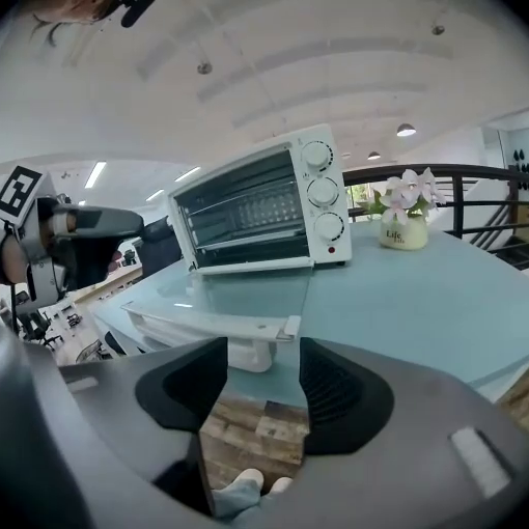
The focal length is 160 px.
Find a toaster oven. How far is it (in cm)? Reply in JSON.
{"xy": [272, 207], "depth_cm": 53.8}
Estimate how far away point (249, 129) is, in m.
3.356
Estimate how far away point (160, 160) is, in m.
2.021
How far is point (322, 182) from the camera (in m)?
0.237
